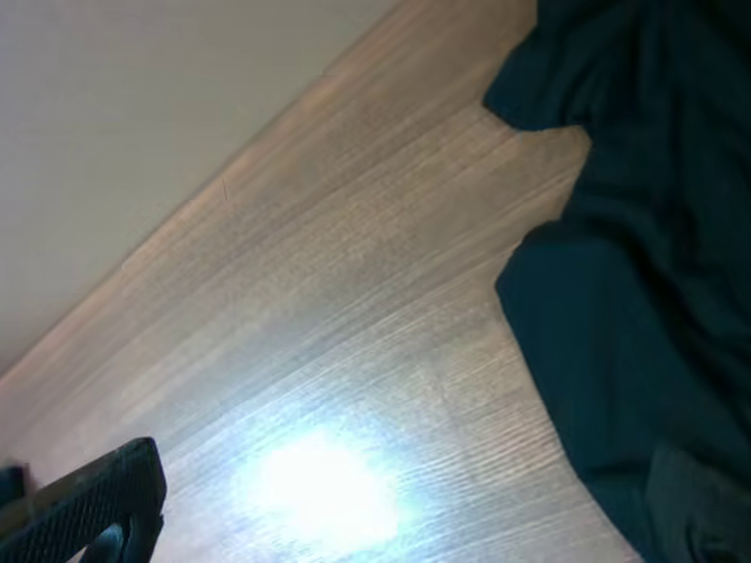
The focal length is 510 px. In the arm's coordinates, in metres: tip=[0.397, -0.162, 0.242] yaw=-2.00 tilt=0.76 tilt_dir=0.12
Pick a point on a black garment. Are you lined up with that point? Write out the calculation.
Black garment: at (712, 296)
Where the gripper would land, going straight down: (593, 409)
Offset right in the image: about 0.066 m
Offset up in the image: about 0.062 m
Image right, in the arm's axes = (cos(yaw), sin(yaw)) = (cos(-2.00), sin(-2.00)) = (-0.416, -0.909)
Image up, in the arm's axes = (-sin(yaw), cos(yaw)) = (0.909, -0.416)
Move = offset right * image right + offset up * image up = 0.066 * (-0.416, -0.909) + 0.062 * (0.909, -0.416) = (0.029, -0.086) m
Goal = tip + move = (0.397, -0.162) + (0.029, -0.086) = (0.426, -0.248) m
Distance to move = sqrt(0.029^2 + (-0.086)^2) = 0.091 m
Lined up (within 0.02 m)? 0.091 >= 0.02, so no
